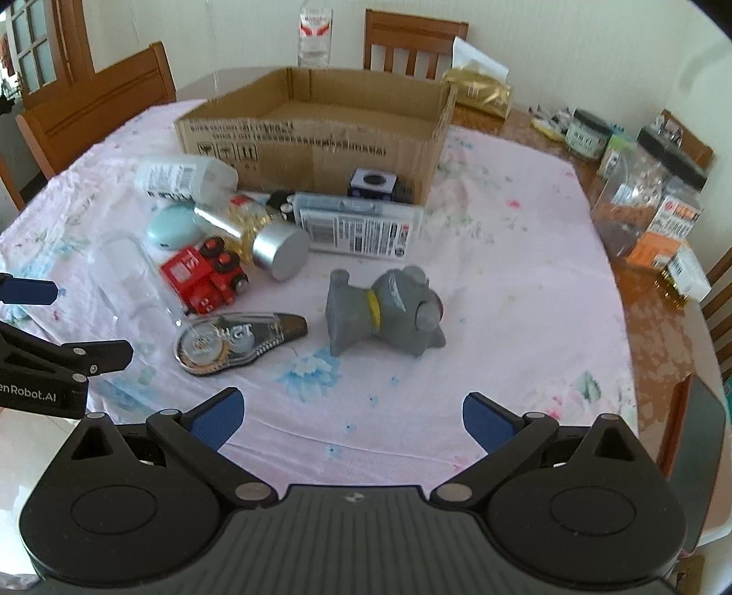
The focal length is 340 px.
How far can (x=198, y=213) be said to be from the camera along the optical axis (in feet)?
0.77

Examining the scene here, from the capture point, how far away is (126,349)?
165 mm

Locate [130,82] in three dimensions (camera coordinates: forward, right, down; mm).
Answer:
(488, -487, -502)

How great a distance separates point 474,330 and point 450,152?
0.870 feet

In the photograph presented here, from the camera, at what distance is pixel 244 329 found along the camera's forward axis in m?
0.20

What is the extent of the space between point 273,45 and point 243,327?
148.0cm

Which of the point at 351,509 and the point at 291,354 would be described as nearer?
the point at 351,509

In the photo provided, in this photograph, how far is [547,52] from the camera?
2.801ft

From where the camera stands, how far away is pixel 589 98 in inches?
36.53

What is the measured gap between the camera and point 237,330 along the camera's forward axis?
0.665 feet

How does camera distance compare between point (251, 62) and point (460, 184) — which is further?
point (251, 62)

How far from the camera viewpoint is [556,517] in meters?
0.04

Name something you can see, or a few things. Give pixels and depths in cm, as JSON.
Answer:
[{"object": "grey cat figurine", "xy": [384, 311], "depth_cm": 19.0}, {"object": "correction-tape dispenser", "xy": [238, 339], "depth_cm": 20.0}, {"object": "open cardboard box", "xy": [316, 133], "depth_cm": 24.3}]

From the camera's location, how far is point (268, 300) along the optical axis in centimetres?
23.1

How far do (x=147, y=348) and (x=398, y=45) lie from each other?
1317mm

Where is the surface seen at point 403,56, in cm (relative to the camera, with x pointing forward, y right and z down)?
(101.7, 18.9, -98.0)

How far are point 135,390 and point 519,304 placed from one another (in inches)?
10.94

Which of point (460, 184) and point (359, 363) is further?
point (460, 184)
